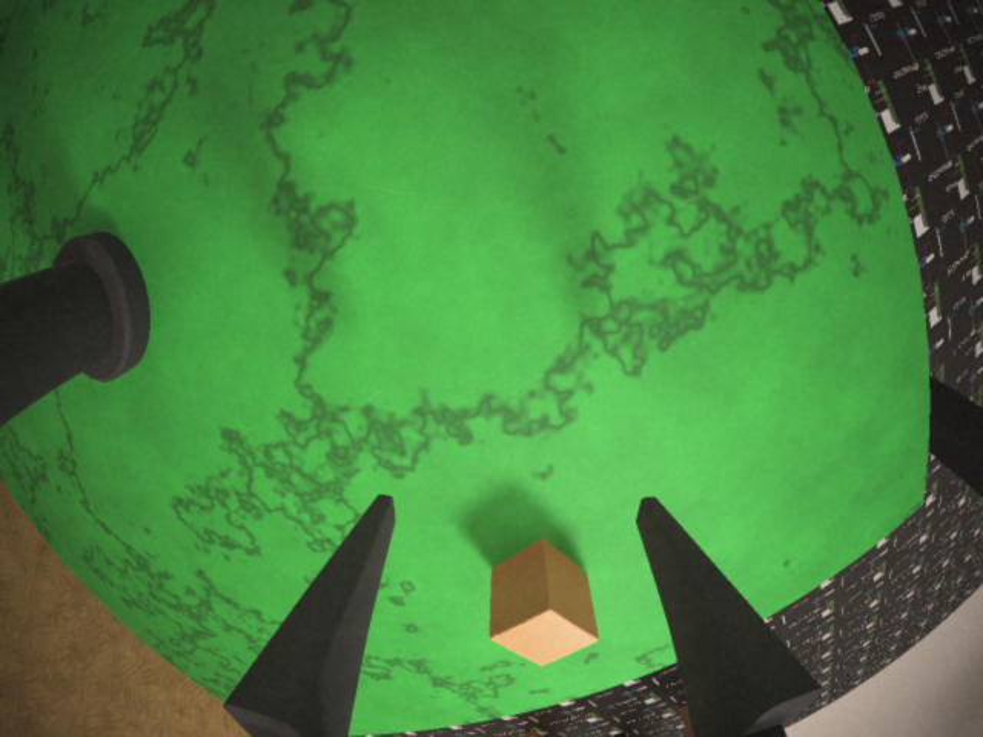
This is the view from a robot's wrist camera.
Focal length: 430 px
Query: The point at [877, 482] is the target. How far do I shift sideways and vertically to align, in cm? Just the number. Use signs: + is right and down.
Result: (27.9, 5.4)
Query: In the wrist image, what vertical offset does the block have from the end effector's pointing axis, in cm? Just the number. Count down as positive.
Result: 7.3
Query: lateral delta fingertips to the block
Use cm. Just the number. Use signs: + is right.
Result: 1.5
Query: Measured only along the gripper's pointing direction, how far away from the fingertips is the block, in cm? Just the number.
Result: 1.2
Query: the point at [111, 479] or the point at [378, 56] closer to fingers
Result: point at [378, 56]
